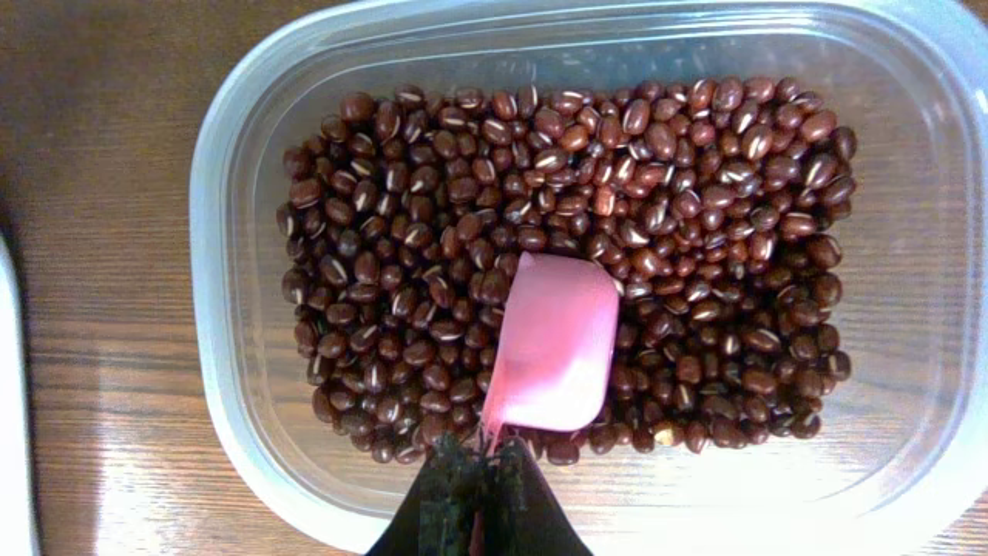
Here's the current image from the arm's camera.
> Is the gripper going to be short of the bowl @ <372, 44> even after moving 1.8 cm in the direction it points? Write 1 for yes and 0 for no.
1
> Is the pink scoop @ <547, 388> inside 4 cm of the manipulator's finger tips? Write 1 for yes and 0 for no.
1
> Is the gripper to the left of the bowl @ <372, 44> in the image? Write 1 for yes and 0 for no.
0
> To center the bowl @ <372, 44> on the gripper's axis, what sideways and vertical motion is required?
2.4 cm left, 7.2 cm up
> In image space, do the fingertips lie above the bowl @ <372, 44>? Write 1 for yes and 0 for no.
0
